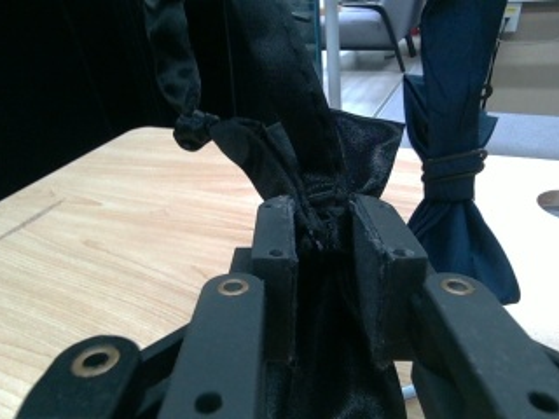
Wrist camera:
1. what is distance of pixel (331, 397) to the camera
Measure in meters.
approximately 0.084 m
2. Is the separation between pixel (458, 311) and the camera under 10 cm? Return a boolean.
true
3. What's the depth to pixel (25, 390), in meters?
approximately 0.224 m
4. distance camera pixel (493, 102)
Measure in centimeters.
approximately 126.4 cm
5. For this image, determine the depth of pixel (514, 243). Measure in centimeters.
approximately 27.6 cm
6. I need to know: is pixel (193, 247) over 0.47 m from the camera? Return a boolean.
false
